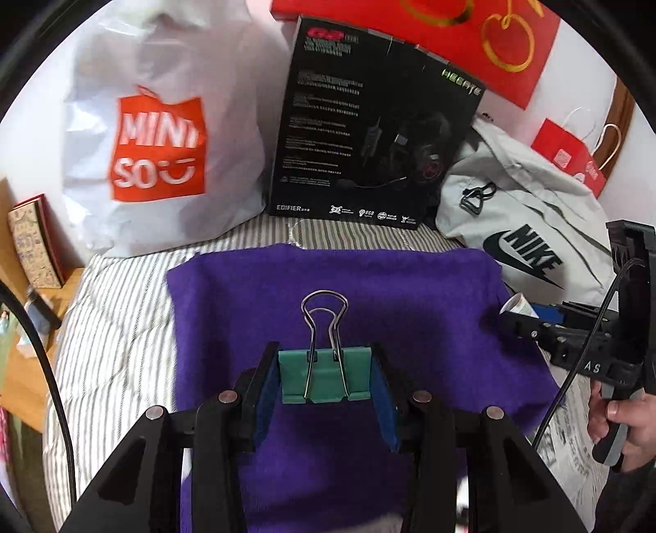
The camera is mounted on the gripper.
From the viewpoint of this photo, the white Miniso bag at (160,135) is 12 centimeters away.
The distance of the striped bed at (115,311) from the black headset box at (369,122) is about 31 centimeters.
When the black headset box at (369,122) and the green binder clip at (325,379) are compared by camera distance, the farther is the black headset box.
Out of pixel (307,232) and the striped bed at (115,311), the one further from the camera is pixel (307,232).
The range from the camera to the purple cloth at (369,295) is 24 centimeters.
